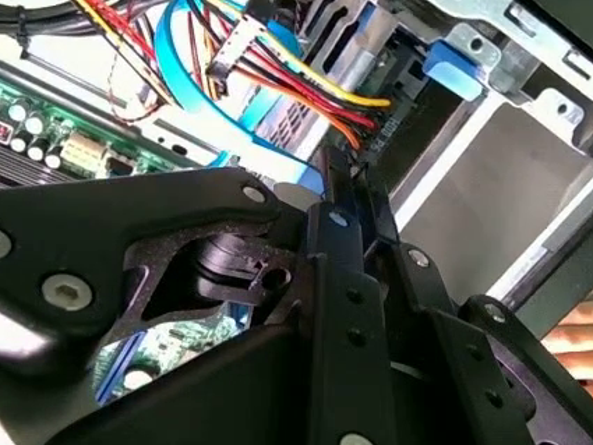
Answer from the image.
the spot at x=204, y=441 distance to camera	66 millimeters
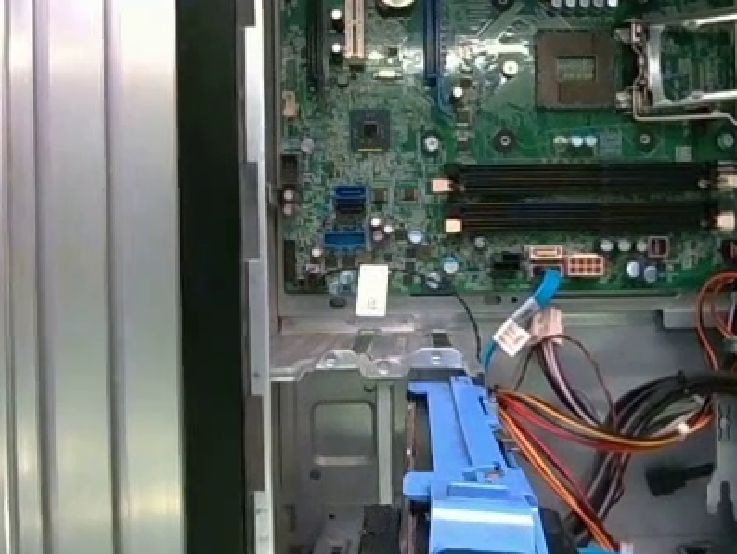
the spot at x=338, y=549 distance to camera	392 millimeters
